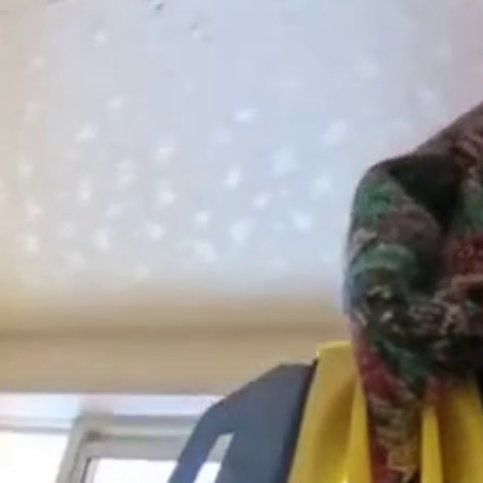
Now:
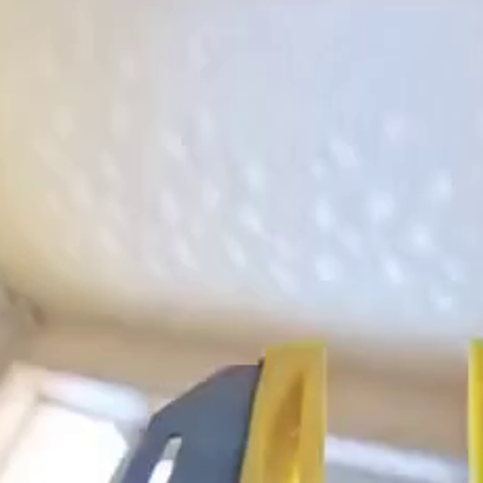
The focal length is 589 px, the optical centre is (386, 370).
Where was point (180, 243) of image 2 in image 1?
[98, 231]
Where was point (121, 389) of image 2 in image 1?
[57, 388]
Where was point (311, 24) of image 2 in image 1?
[205, 1]
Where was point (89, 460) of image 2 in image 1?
[37, 466]
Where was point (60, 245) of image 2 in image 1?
out of view
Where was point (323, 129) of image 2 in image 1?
[224, 96]
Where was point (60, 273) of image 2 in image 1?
out of view
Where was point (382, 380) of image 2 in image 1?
[305, 331]
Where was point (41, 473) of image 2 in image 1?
out of view
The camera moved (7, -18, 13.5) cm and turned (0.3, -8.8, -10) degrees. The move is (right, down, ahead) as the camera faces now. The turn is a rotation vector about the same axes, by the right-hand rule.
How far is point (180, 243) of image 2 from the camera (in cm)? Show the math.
Same point in image 1: (98, 231)
Lens distortion: too large to triangulate
Depth by eye ≈ 171.2 cm
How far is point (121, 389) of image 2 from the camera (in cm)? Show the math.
Same point in image 1: (57, 388)
Lens distortion: too large to triangulate
Depth by eye ≈ 206.6 cm
